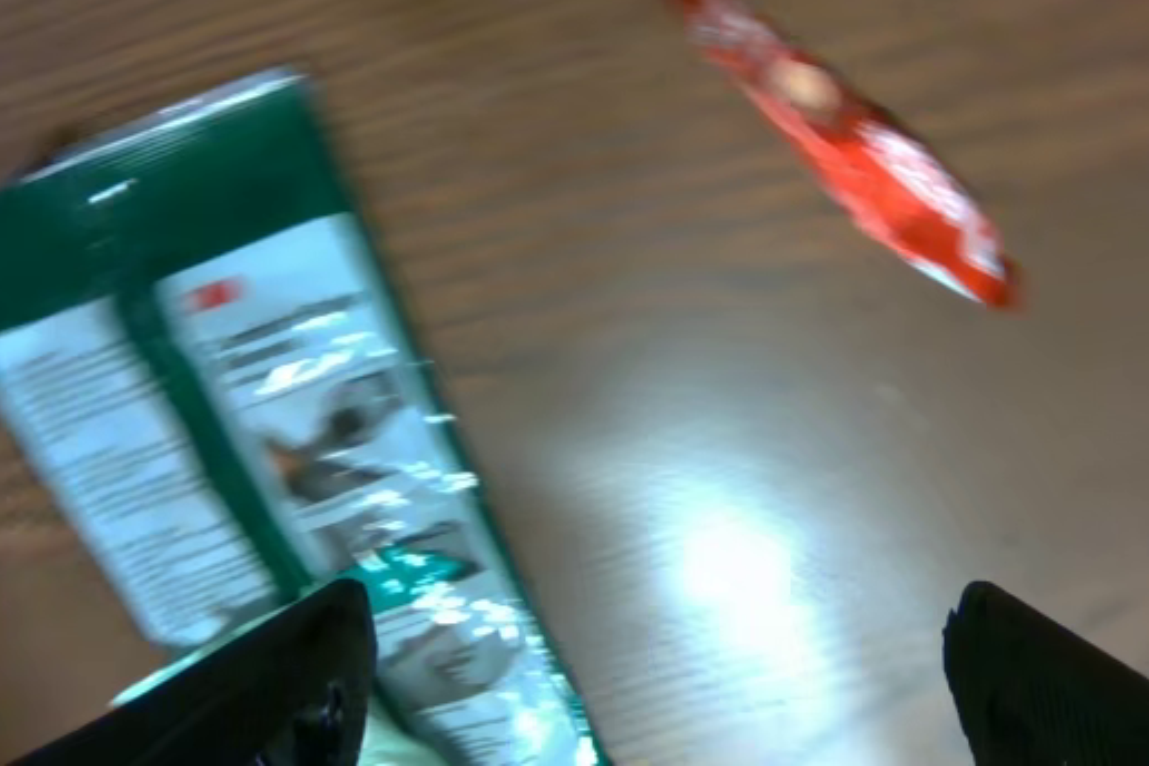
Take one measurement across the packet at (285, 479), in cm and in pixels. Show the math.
True size ≈ 13.7 cm
Endpoints: (98, 563), (445, 409)
Apparent size = √((445 − 98)² + (563 − 409)²) = 380 px
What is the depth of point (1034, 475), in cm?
28.2
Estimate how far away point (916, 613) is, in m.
0.30
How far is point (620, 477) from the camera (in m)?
0.27
